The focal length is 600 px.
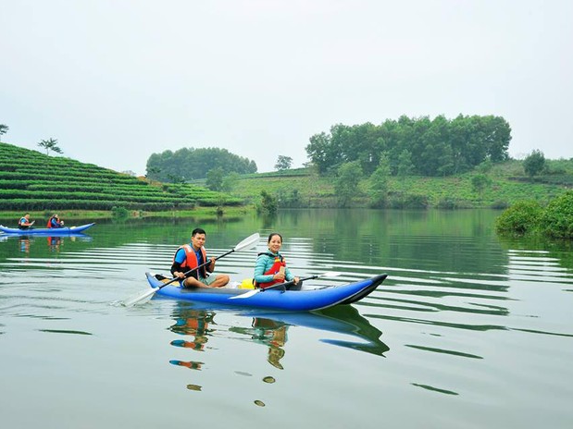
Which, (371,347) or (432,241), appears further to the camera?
(432,241)

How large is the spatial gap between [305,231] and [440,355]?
88.7 ft

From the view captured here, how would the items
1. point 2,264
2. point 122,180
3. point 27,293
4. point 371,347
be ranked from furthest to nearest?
point 122,180
point 2,264
point 27,293
point 371,347

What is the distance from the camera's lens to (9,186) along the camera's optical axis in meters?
57.9

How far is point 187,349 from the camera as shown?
8283mm

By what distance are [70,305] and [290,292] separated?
426 cm

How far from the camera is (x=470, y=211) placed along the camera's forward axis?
74.2 meters

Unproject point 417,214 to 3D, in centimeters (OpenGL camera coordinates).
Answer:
(1368, -5, -6256)

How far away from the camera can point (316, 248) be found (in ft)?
79.0

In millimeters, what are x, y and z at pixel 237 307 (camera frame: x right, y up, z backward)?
(-923, -1750, -11249)

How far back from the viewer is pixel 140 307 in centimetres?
1155

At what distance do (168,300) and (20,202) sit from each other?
46719 millimetres

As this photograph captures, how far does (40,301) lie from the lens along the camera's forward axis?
1177 centimetres

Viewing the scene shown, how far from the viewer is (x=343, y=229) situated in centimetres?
3638

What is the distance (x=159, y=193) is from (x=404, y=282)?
57113mm

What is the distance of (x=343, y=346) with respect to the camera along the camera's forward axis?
853 cm

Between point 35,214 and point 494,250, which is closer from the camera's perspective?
point 494,250

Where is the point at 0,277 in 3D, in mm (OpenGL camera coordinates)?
(-7121, -1579, -14933)

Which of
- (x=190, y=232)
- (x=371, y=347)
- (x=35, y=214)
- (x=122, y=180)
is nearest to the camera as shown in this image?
(x=371, y=347)

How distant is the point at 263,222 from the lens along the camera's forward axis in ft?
156

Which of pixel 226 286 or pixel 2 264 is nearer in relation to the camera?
pixel 226 286

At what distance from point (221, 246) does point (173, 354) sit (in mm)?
17052

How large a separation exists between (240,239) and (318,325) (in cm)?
1943
